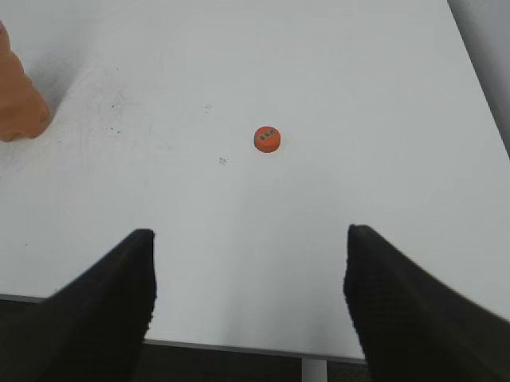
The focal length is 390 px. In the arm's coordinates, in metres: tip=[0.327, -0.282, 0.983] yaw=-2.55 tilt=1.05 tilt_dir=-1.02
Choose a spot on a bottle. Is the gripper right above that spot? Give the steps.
Bottle: at (25, 113)
Where the gripper would land: (228, 375)
Error right in the picture ≈ -0.214 m
Error up in the picture ≈ 0.243 m
Picture right, in the arm's axes = (cos(yaw), sin(yaw)) = (cos(-2.55), sin(-2.55)) = (-0.830, -0.558)
Picture up, in the arm's axes = (-sin(yaw), cos(yaw)) = (0.558, -0.830)
Move = error right × picture right + error up × picture up = -0.214 × (-0.830, -0.558) + 0.243 × (0.558, -0.830) = (0.313, -0.082) m
New position = tip + move = (0.327, -0.282) + (0.313, -0.082) = (0.640, -0.364) m
Distance to move = √(0.313² + (-0.082)²) = 0.324 m
Lined up (within 0.02 m)? 0.324 ≥ 0.02, so no
